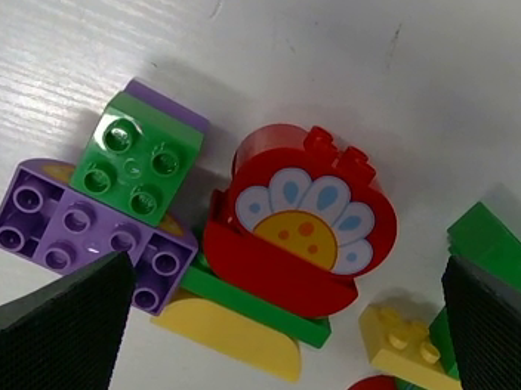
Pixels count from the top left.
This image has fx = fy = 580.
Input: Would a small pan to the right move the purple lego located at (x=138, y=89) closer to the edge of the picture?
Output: Yes
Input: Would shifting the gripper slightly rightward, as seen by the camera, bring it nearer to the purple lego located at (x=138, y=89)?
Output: No
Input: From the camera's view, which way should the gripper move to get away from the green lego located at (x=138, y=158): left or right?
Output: Right
